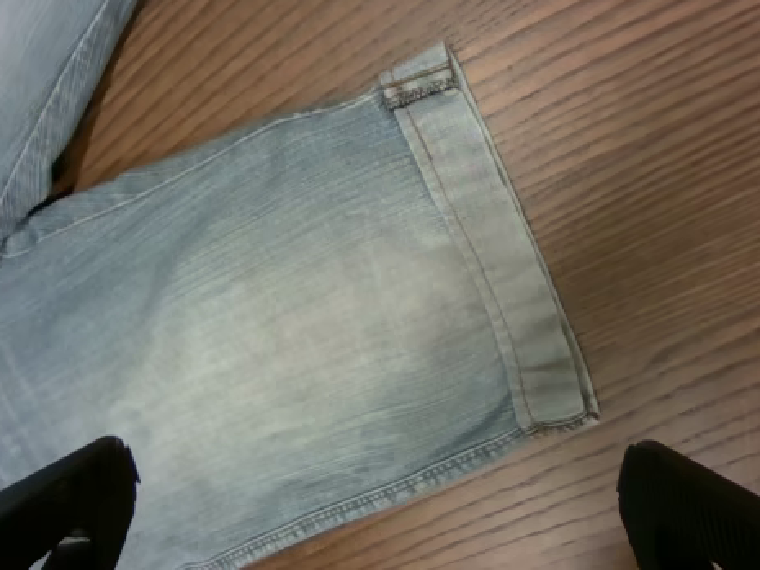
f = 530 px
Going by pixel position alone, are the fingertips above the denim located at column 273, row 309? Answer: No.
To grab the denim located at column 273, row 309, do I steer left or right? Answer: Pretty sure it's left.
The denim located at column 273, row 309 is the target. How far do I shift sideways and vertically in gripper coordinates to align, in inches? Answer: You'd move 2.3 in left and 2.8 in down.
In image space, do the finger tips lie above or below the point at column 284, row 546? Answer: The finger tips appear above the point at column 284, row 546 in the photo.
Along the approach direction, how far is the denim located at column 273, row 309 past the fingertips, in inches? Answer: It's 7.5 in.
